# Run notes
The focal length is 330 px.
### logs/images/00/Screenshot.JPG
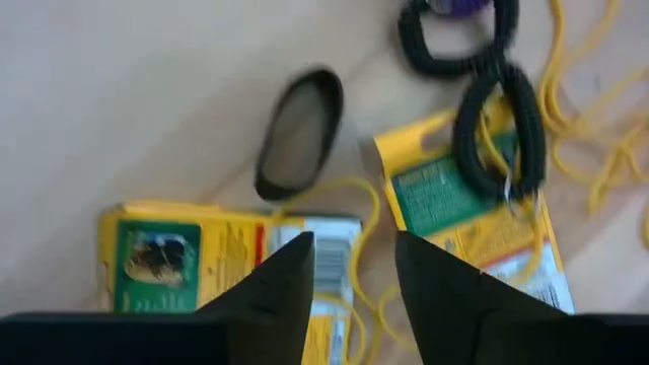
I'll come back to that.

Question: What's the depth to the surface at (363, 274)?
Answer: It's 14.9 cm away.

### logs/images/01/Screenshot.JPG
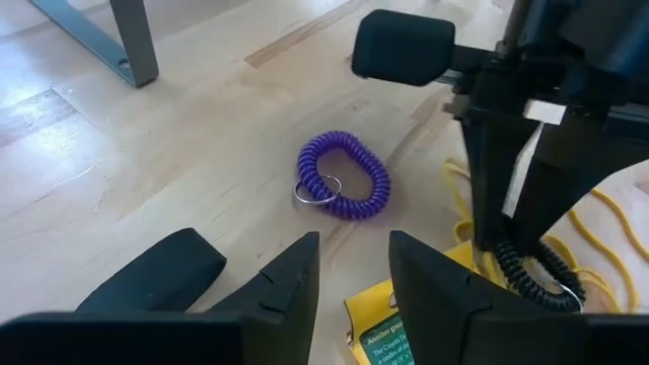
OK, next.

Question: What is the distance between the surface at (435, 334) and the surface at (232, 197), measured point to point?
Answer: 11.7 cm

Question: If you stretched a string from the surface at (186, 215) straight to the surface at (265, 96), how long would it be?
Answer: Roughly 8.9 cm.

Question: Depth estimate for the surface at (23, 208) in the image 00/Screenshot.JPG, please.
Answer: It's about 13.0 cm away.

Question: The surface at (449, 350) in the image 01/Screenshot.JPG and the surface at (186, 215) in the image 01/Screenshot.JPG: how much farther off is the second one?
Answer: by 8.4 cm

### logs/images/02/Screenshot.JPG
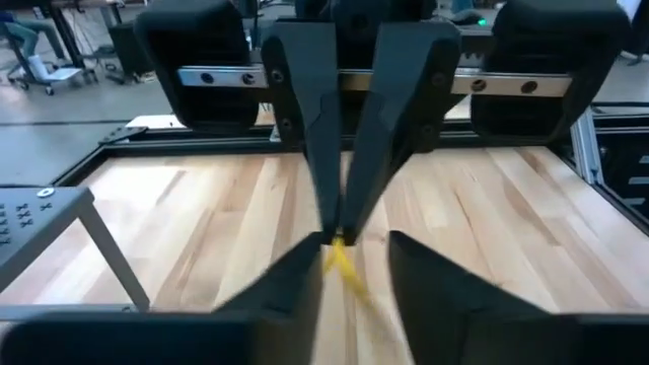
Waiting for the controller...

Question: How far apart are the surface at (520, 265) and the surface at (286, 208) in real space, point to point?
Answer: Close to 26.6 cm.

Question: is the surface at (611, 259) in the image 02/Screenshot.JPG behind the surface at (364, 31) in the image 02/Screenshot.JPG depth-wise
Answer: Yep

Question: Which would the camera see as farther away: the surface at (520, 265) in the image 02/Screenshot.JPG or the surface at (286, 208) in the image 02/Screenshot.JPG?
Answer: The surface at (286, 208) in the image 02/Screenshot.JPG, it's more distant.

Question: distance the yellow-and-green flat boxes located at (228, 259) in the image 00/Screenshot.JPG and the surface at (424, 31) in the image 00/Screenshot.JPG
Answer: It comes to 12.7 cm.

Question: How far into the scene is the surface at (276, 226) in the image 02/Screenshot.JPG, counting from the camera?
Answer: Looks like 39.0 cm.

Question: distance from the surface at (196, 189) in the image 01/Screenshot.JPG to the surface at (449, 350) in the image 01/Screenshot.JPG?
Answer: About 13.2 cm.

